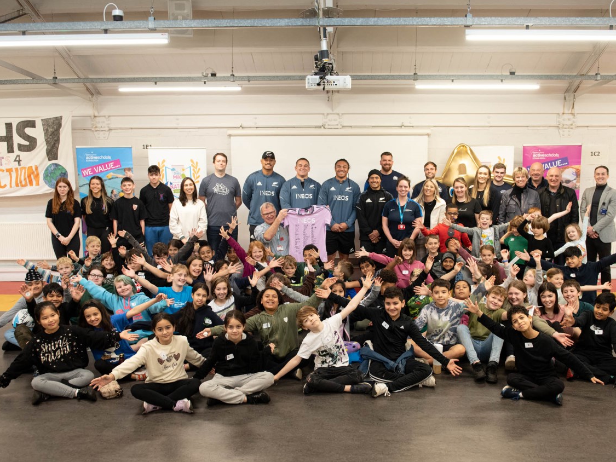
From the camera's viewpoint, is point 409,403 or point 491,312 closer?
point 409,403

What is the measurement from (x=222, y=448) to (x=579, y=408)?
291 centimetres

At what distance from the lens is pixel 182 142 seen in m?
10.1

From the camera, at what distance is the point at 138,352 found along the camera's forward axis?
4400mm

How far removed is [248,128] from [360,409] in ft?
22.6

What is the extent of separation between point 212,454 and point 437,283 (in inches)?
111

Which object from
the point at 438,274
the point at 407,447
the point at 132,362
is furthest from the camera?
the point at 438,274

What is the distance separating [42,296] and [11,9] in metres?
5.57

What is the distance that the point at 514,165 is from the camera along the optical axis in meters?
10.1

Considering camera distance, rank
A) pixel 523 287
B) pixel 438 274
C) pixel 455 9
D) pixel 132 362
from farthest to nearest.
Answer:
pixel 455 9 > pixel 438 274 > pixel 523 287 > pixel 132 362

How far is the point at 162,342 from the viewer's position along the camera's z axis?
14.9ft

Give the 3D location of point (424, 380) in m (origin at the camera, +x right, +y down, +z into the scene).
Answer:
(1.07, 1.38, 4.80)

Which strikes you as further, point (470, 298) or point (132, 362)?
point (470, 298)

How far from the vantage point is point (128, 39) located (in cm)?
618

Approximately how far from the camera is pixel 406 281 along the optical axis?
6415 mm

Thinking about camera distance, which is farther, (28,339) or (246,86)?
(246,86)

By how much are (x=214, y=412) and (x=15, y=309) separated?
2832mm

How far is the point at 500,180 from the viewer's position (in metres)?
8.19

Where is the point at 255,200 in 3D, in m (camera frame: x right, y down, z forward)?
(-0.85, -0.49, 8.34)

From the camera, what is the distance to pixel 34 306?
5.56 metres

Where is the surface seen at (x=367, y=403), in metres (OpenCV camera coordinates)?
(0.51, 1.49, 4.47)

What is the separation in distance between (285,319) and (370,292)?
3.57 ft

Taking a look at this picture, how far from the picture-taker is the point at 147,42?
248 inches
